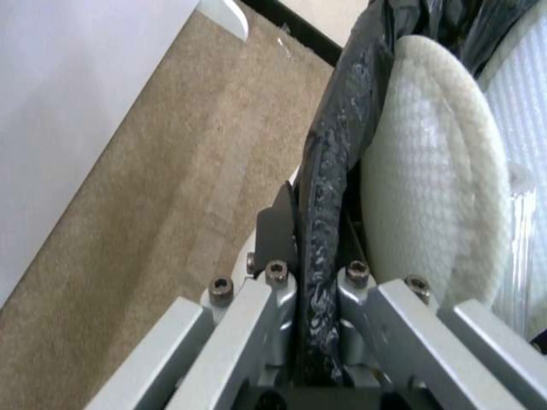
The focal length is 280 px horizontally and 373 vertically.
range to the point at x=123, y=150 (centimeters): 51.2
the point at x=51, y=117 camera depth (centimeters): 33.5
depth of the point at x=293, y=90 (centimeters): 72.8
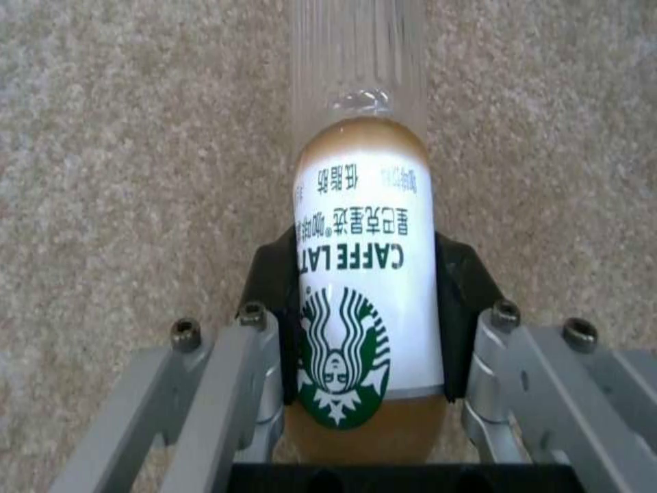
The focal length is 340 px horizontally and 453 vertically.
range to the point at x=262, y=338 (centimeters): 8.2
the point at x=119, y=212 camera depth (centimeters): 13.9
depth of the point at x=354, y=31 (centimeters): 11.0
